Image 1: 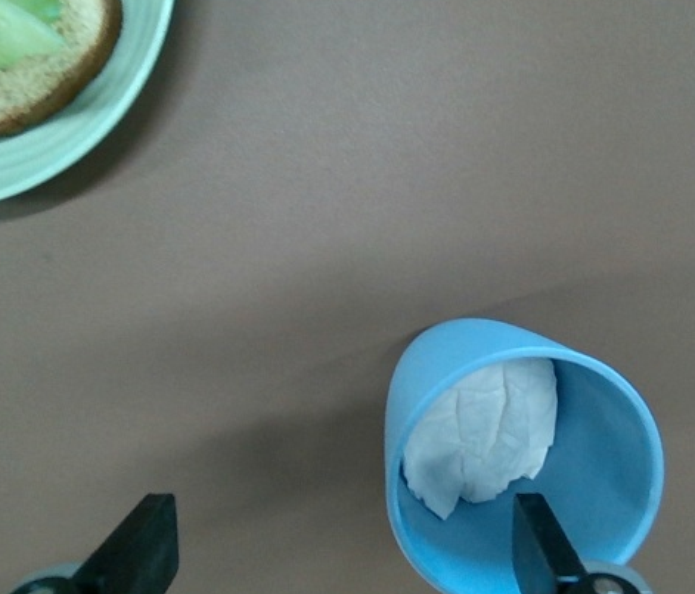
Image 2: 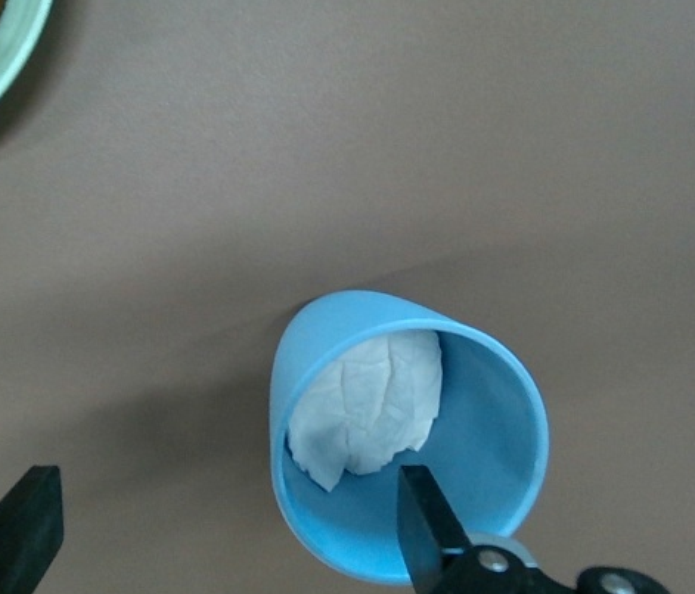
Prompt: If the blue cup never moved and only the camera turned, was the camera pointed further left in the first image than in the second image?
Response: yes

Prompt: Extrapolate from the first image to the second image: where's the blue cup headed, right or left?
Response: left

